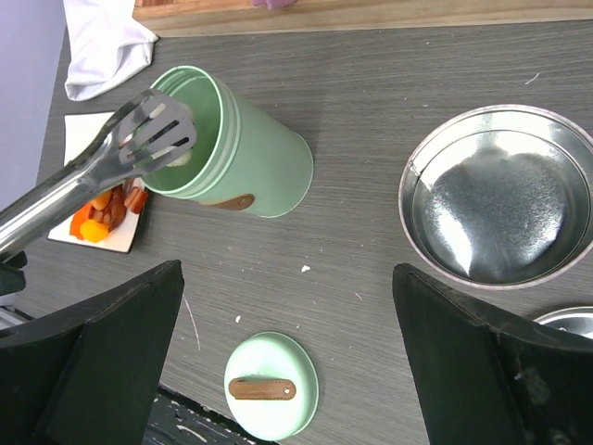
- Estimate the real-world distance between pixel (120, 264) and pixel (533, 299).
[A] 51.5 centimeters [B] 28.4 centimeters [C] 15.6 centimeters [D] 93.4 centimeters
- A
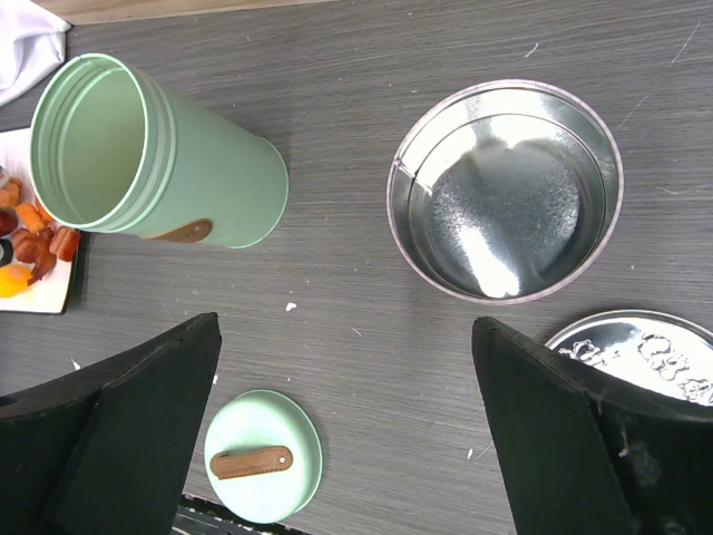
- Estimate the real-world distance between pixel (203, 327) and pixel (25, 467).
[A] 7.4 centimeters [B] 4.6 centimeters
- A
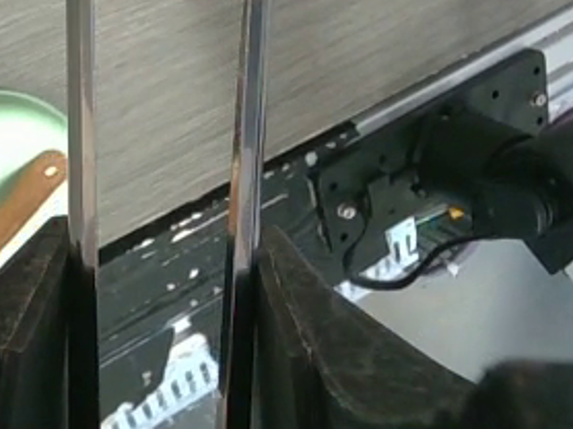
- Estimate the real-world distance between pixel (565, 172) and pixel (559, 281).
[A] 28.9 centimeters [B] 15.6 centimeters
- A
